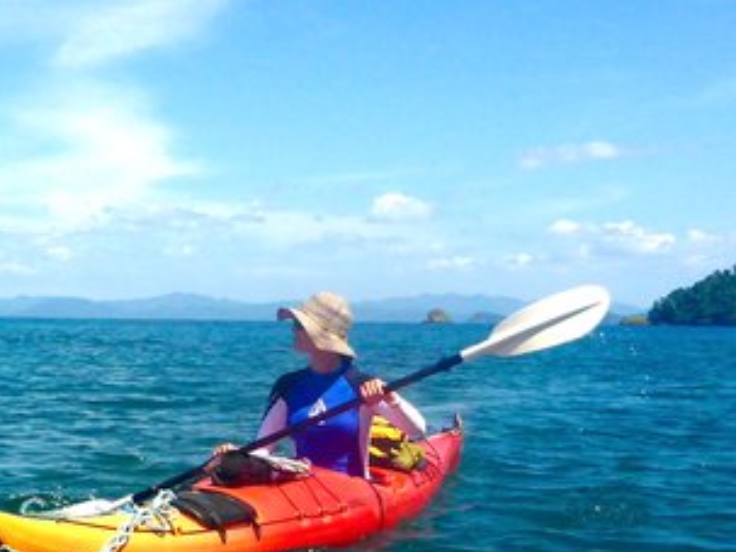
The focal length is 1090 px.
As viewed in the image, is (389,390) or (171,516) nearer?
(171,516)

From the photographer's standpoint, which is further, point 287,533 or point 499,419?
point 499,419

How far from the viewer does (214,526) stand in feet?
28.0

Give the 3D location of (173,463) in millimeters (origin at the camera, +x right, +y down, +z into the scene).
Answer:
(-2865, 2784, 15851)

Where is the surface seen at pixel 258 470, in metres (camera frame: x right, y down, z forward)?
(-0.98, 1.76, 9.76)

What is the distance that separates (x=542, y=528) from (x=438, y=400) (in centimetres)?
1700

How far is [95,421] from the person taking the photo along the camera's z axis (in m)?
21.3

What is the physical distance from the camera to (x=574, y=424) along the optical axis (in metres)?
24.6

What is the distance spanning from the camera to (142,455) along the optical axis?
1647 cm

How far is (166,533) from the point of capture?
8.03m

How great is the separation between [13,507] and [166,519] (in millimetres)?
4250

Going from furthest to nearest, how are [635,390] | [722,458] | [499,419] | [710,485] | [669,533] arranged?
[635,390] > [499,419] > [722,458] > [710,485] > [669,533]

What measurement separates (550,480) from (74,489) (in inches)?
270

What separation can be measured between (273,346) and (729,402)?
4867 centimetres

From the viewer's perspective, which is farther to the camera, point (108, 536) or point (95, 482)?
point (95, 482)

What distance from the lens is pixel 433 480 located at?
13561mm

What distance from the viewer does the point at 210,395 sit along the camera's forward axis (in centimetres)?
2967

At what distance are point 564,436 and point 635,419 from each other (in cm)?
463

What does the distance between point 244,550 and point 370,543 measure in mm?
2325

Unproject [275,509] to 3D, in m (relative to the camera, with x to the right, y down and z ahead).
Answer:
(-0.80, 2.05, 9.47)

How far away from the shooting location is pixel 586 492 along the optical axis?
15018mm

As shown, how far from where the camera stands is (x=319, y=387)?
10372mm

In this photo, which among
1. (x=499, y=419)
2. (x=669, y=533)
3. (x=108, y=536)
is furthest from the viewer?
(x=499, y=419)
